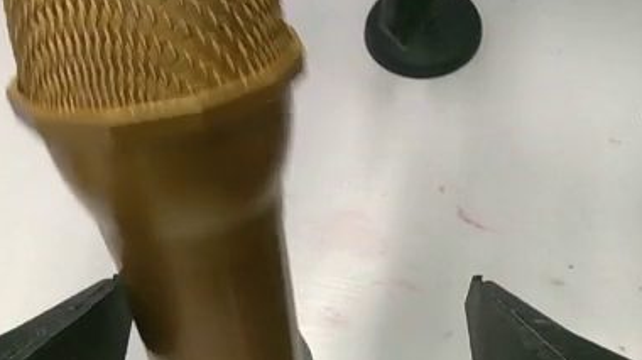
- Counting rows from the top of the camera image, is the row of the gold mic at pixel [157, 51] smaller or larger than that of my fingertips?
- Smaller
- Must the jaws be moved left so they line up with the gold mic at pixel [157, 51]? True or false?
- True
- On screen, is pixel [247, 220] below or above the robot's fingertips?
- Above
